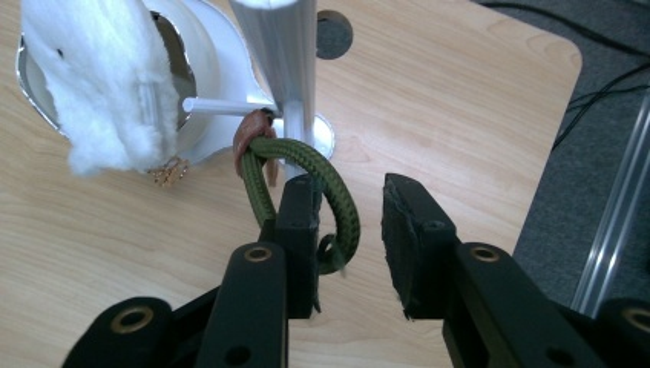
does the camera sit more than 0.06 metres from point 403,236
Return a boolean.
True
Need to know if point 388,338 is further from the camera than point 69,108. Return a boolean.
True
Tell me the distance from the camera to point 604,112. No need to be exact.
0.99 metres.
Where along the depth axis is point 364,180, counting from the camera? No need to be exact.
0.33 metres.
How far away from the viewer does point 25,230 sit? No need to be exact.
0.32 metres.
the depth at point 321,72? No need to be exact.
0.33 metres.
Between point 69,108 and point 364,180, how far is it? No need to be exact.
0.24 metres.
